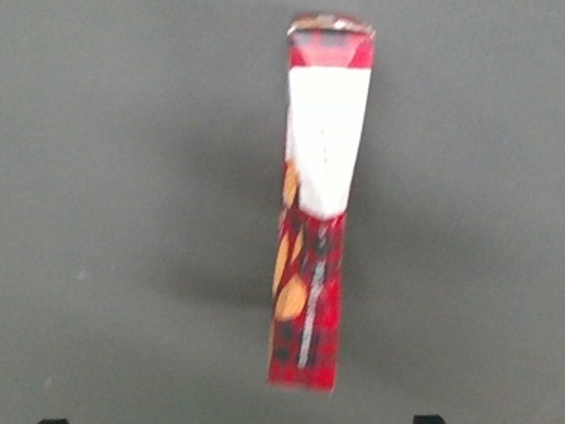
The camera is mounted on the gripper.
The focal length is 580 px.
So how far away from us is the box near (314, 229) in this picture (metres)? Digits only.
0.321
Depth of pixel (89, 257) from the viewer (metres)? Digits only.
0.448
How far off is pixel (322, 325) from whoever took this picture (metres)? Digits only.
0.342
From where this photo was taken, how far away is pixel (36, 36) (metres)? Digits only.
0.391
